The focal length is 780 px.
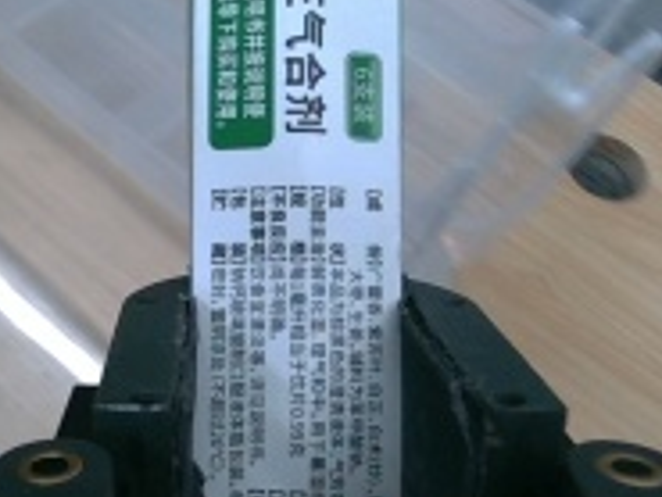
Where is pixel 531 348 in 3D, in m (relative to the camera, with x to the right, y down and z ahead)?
(0.102, 0.053, 0.418)

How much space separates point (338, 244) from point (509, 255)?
14.11 inches

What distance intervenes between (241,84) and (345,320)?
3.4 cm

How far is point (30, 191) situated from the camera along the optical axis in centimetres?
41.4

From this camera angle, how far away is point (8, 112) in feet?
1.44

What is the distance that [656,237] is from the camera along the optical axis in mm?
472

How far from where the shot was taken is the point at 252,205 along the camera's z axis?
3.99 inches

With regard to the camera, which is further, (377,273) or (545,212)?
(545,212)

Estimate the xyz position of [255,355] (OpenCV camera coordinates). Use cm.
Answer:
(-1.0, 1.4, 9.8)

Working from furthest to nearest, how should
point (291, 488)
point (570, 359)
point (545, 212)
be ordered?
point (545, 212), point (570, 359), point (291, 488)

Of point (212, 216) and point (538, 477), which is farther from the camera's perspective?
point (212, 216)

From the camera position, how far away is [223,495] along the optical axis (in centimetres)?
9.4

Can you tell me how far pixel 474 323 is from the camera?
0.311 ft

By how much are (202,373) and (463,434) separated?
0.03m

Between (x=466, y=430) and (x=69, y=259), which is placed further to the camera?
(x=69, y=259)

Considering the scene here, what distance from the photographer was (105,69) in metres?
0.46

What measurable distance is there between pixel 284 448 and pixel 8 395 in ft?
0.98

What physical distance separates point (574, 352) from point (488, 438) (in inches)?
14.38

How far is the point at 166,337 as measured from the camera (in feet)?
0.28

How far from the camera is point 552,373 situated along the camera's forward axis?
41.3 centimetres

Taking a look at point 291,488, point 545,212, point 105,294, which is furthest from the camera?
point 545,212

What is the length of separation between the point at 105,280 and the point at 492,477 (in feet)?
1.13

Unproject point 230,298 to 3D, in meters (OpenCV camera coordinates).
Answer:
(-0.013, 0.006, 0.099)
